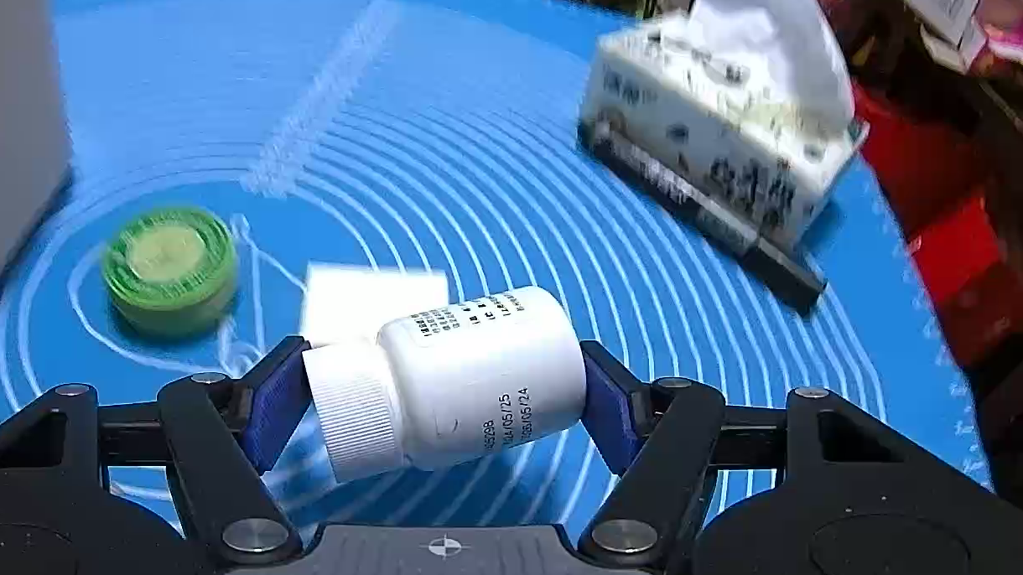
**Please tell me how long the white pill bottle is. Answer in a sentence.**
The estimated length of the white pill bottle is 5.3 cm.

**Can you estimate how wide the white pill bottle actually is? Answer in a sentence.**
The width of the white pill bottle is 3.1 cm.

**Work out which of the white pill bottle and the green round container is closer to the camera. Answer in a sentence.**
Depth-wise, of the white pill bottle and the green round container, the nearer is the white pill bottle.

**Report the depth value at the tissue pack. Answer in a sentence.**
From the lens, the tissue pack is about 26.6 cm away.

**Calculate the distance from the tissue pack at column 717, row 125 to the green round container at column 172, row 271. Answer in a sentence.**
The segment joining the tissue pack and the green round container has a length of 23.4 cm.

